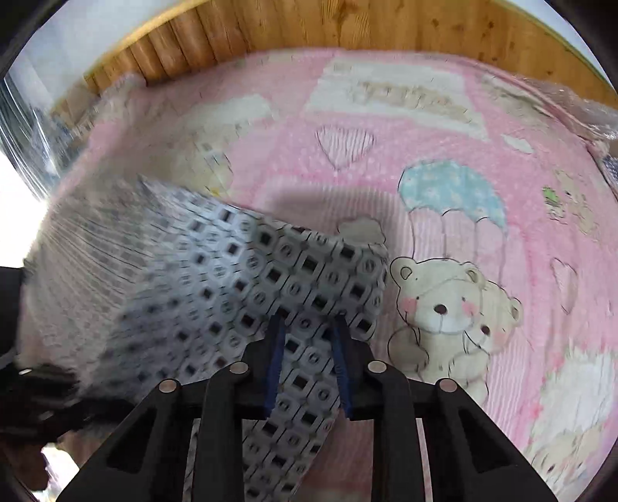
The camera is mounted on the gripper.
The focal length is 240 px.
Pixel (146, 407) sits 2.1 inches from the camera.
